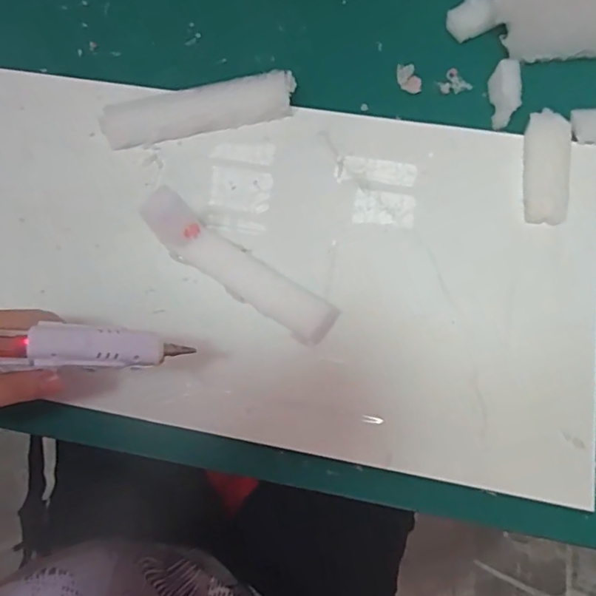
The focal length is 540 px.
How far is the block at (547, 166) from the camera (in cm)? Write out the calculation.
Edges: (548, 108), (542, 223)
Physical size ≈ 9.7 cm
Size in pixels = √((548 − 542)² + (223 − 108)²) = 115 px
Depth = focal length × physical size / size in pixels = 540 × 9.7 / 115 = 45.5 cm
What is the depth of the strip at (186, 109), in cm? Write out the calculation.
Edges: (100, 129), (294, 90)
Physical size ≈ 17.8 cm
Size in pixels = √((294 − 100)² + (129 − 90)²) = 198 px
Depth = focal length × physical size / size in pixels = 540 × 17.8 / 198 = 48.5 cm
